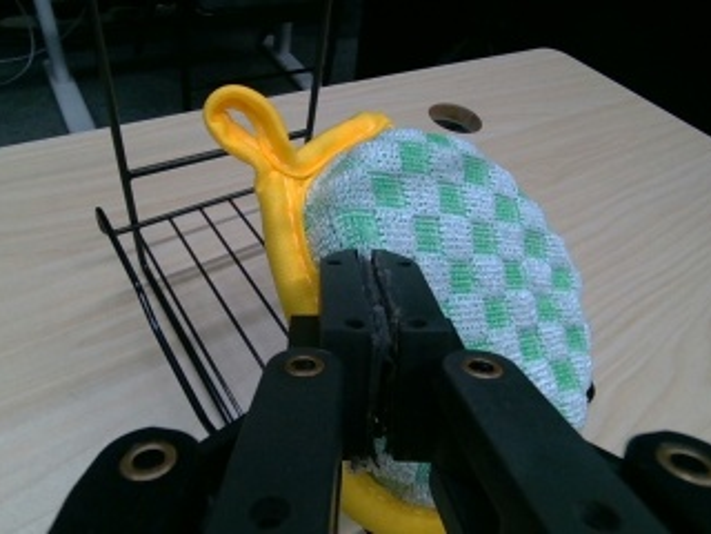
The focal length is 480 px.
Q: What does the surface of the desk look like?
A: It is pale with a fine, light wood-grain pattern.
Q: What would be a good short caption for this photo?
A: Robot gripper at work over a desk
Q: depth check: the spot at pixel 289,245 beyond the spot at pixel 601,256? Return a boolean.
A: false
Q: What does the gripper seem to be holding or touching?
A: A round padded cloth item
